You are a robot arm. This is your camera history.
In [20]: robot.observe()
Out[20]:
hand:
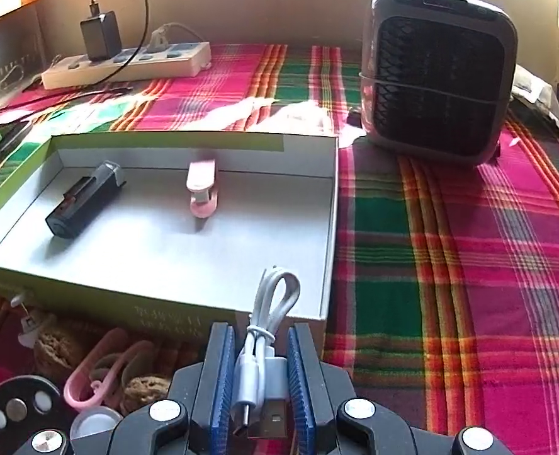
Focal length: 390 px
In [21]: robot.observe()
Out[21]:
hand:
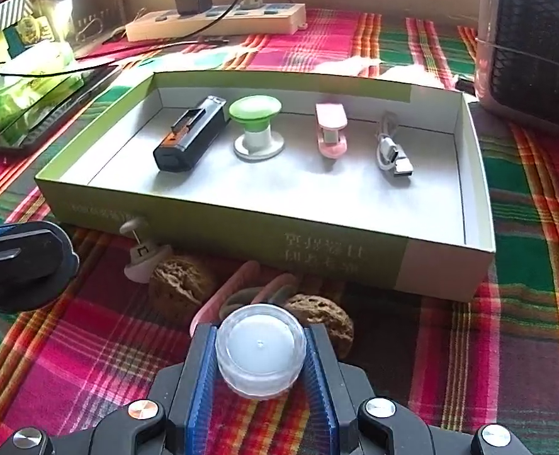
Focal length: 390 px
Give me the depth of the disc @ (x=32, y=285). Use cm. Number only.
13.4
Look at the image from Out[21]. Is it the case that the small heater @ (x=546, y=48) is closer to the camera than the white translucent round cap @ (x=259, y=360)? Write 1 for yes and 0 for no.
0
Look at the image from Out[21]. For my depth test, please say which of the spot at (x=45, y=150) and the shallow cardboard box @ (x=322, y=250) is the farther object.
spot at (x=45, y=150)
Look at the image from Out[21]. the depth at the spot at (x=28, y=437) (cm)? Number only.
5.8
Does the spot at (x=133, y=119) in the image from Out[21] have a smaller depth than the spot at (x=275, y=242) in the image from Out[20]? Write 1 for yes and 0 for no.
0
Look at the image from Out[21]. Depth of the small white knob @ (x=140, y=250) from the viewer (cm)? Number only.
17.5
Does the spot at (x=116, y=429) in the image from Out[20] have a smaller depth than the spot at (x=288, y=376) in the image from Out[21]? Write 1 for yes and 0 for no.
1
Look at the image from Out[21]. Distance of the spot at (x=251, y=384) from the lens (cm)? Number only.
10.5
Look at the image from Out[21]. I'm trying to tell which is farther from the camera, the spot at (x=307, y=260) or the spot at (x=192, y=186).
spot at (x=192, y=186)
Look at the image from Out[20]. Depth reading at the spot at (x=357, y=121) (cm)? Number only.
34.1
